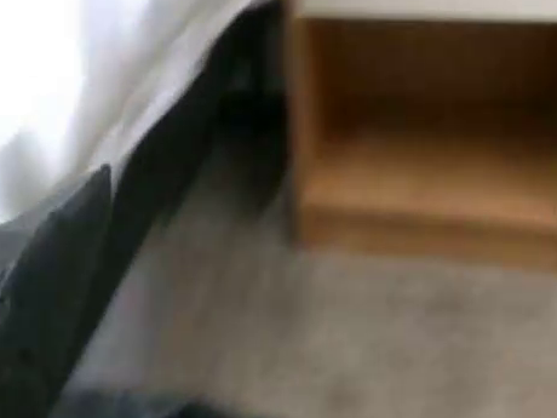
> Is it more than 200 cm from the camera to the point at 357,396?
a: Yes
b: No
b
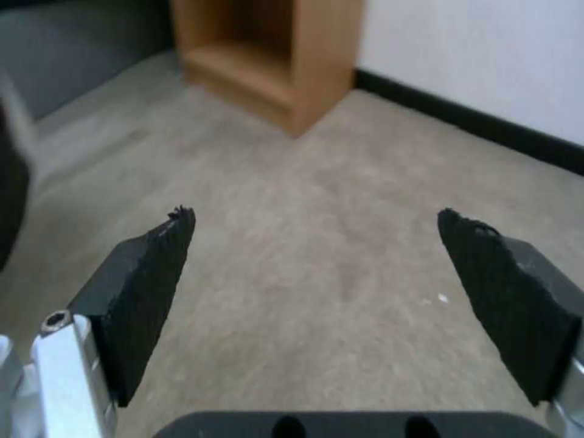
> Is it more than 20 cm from the camera to the point at 368,338?
a: No
b: Yes
b
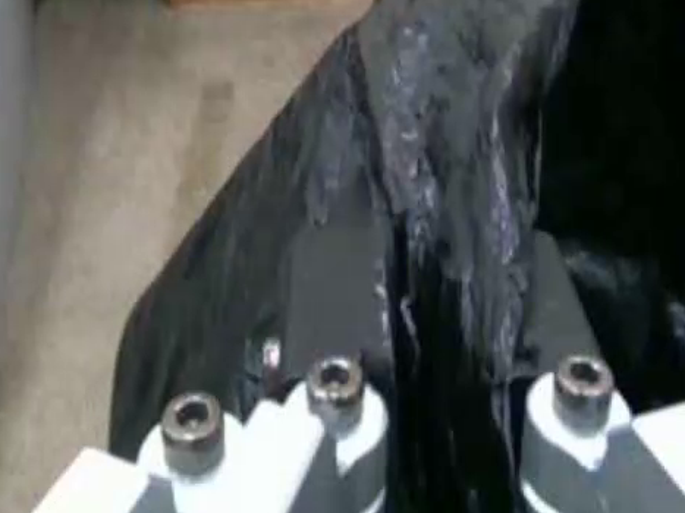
> Is it more than 20 cm from the camera to the black liner at pixel 465,178?
a: Yes
b: No
b
